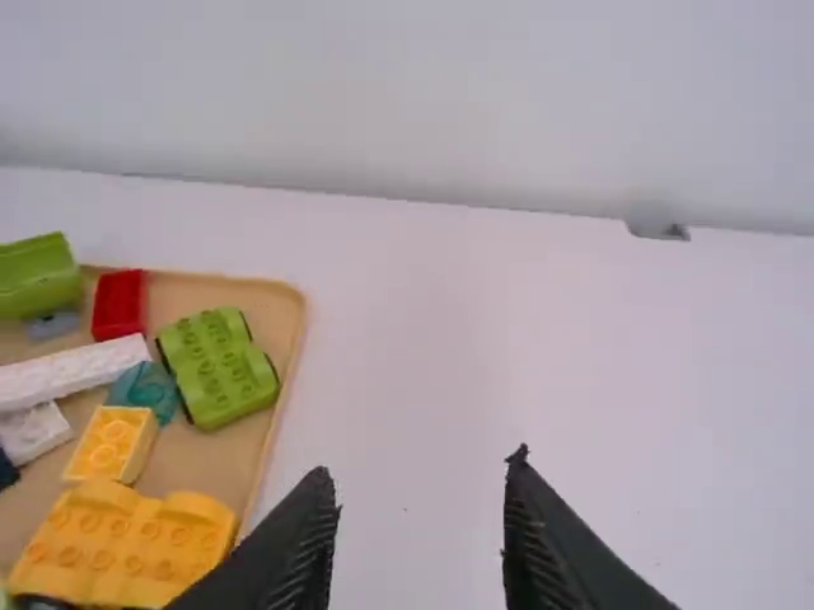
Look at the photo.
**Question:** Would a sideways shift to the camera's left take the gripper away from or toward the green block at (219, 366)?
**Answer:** Toward

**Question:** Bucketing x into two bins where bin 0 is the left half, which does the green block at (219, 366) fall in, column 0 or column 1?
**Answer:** Column 0

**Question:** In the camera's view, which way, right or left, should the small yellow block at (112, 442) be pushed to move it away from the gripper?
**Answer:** Left

